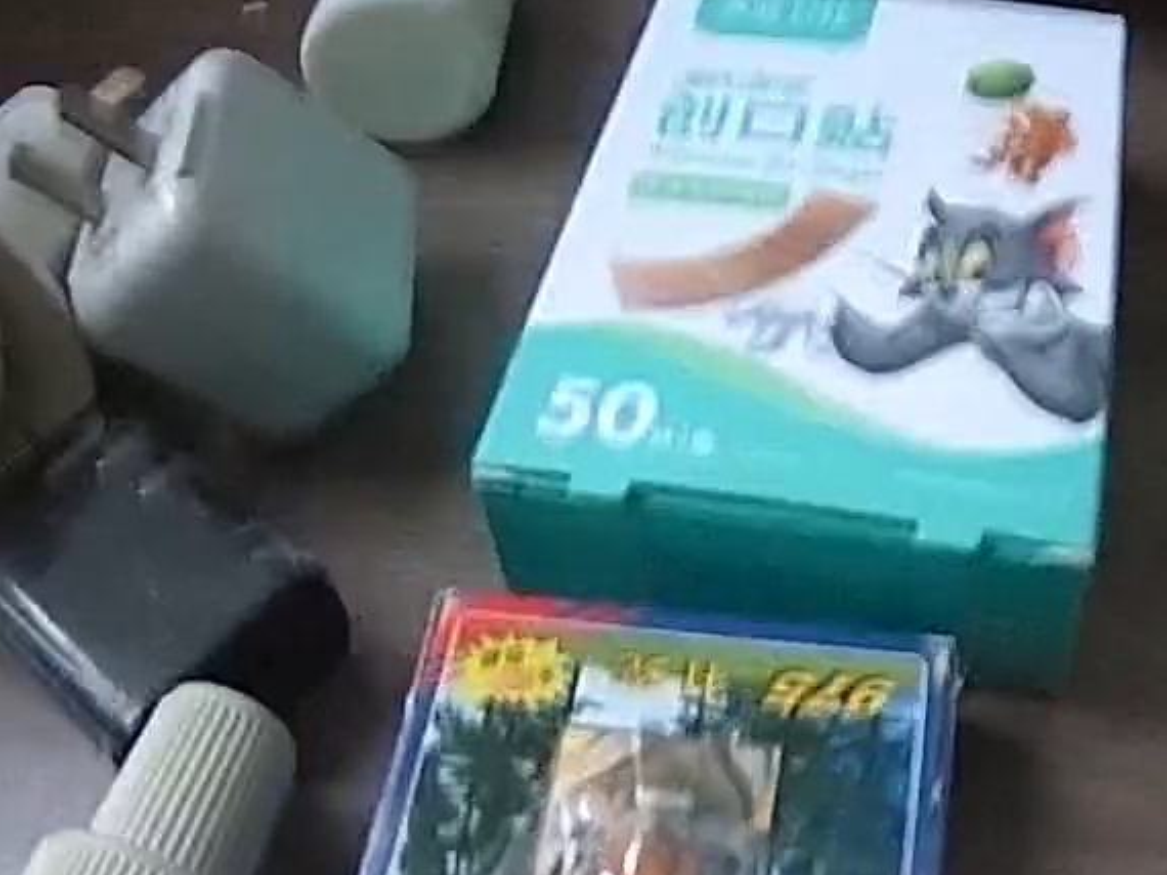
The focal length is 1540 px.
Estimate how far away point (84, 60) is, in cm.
28.2
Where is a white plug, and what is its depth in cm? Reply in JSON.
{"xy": [256, 265], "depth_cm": 18.9}
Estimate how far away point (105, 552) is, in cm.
18.1
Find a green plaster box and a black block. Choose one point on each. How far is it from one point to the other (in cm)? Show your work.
Green plaster box: pixel (819, 316), depth ~ 17.9 cm
Black block: pixel (164, 613), depth ~ 17.5 cm
Difference in the image plane ~ 8.5 cm
Depth difference = 17.9 - 17.5 = 0.4 cm
Total distance = sqrt(difference in the image plane**2 + depth difference**2) = sqrt(8.5**2 + 0.4**2) = 8.5 cm
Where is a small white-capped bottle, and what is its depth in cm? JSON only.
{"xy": [154, 859], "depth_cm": 15.2}
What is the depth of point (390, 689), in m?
0.192
